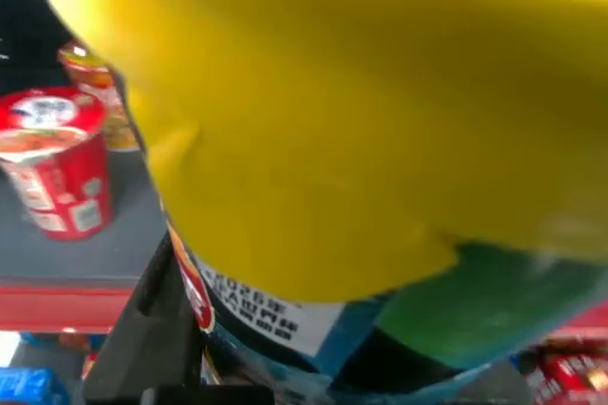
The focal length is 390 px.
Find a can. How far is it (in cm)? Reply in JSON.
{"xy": [36, 129], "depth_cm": 28.6}
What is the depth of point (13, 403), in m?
0.55
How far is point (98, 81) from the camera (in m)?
0.38
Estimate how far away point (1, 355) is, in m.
0.72
